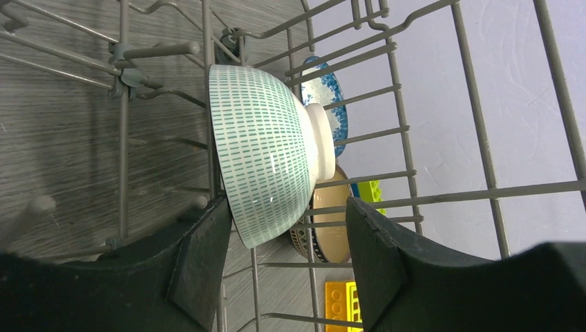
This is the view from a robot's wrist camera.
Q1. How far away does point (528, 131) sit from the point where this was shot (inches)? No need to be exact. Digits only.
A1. 15

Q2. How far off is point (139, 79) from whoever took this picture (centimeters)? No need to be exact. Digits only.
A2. 17

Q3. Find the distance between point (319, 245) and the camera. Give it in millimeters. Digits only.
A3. 282

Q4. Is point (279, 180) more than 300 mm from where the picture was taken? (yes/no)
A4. No.

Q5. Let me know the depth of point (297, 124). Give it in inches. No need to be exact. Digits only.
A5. 6

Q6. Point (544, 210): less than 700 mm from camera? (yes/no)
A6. Yes.

